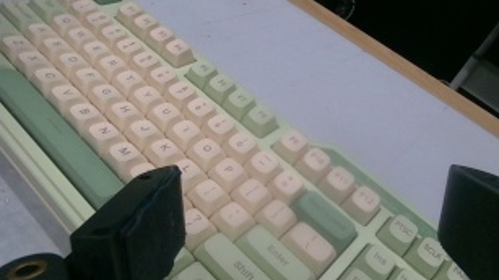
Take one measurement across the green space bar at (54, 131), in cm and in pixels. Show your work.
Physical span ≈ 1.8 cm
Edges: (39, 146), (65, 122)
Span in the image = √((65 − 39)² + (146 − 122)²) = 35 px
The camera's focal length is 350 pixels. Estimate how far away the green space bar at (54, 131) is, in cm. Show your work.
Depth = focal length × physical span ÷ span in the image = 350 × 1.8 ÷ 35 = 18.0 cm
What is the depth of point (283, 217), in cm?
18.9
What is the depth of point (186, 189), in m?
0.188
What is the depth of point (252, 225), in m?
0.185
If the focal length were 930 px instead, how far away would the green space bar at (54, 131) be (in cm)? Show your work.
Depth = focal length × physical span ÷ span in the image = 930 × 1.8 ÷ 35 = 47.8 cm
